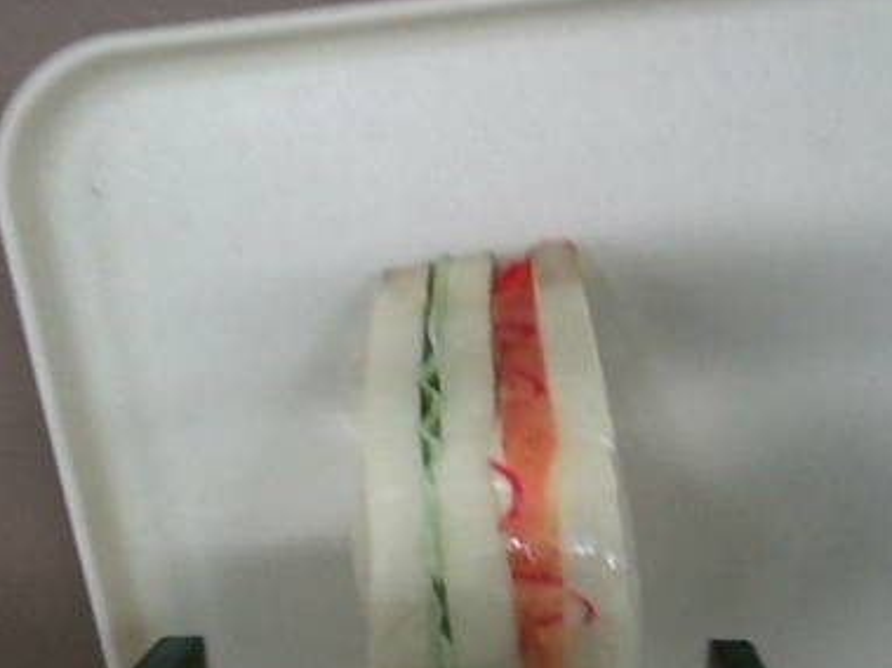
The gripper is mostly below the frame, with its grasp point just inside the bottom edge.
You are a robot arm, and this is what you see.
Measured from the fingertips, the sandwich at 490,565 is 24 mm away.
